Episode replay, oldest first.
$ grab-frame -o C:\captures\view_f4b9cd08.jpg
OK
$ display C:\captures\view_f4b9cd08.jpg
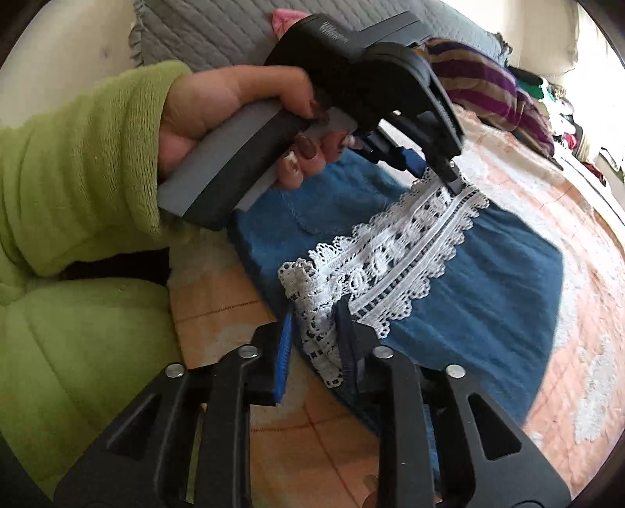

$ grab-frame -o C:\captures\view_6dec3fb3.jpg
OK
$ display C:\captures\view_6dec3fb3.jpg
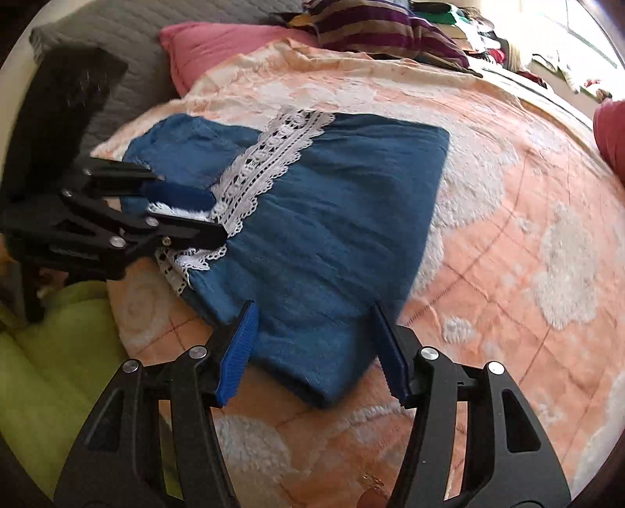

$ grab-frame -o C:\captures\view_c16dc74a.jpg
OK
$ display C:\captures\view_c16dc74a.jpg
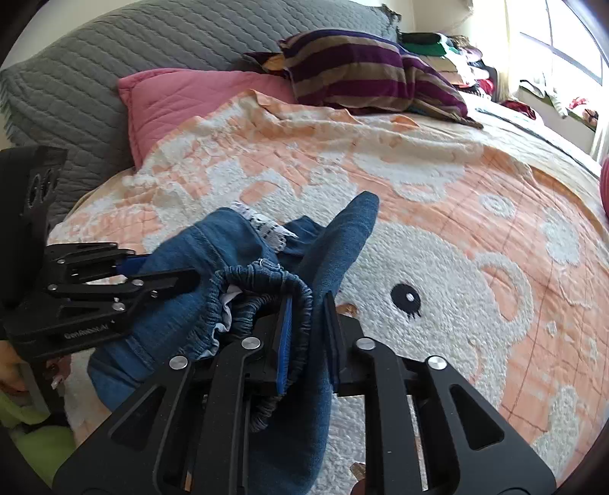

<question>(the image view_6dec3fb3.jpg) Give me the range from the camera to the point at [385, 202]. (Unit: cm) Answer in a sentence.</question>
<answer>The camera is 14.1 centimetres from the point at [385, 202].</answer>
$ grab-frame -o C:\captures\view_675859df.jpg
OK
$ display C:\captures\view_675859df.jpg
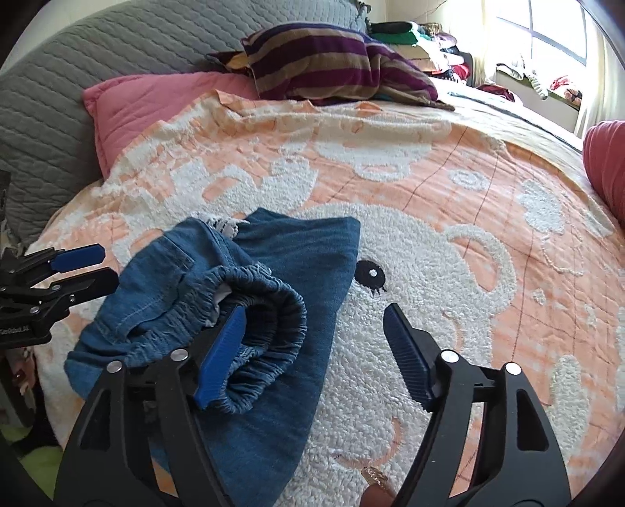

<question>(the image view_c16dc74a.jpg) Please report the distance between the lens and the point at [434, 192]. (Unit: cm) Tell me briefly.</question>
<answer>About 28.4 centimetres.</answer>
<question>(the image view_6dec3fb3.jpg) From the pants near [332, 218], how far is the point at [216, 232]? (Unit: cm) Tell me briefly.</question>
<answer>Just about 7.0 centimetres.</answer>
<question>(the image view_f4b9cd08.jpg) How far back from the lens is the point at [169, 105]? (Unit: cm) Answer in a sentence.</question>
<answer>It's 7.6 centimetres away.</answer>
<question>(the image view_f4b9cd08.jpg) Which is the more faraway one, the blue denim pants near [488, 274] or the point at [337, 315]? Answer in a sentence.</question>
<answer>The farther one is the blue denim pants near [488, 274].</answer>
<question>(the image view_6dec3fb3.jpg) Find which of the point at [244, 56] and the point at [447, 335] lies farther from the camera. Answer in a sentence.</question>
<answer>It's the point at [244, 56].</answer>
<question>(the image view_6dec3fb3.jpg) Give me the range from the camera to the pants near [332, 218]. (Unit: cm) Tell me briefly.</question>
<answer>14.2 centimetres from the camera.</answer>
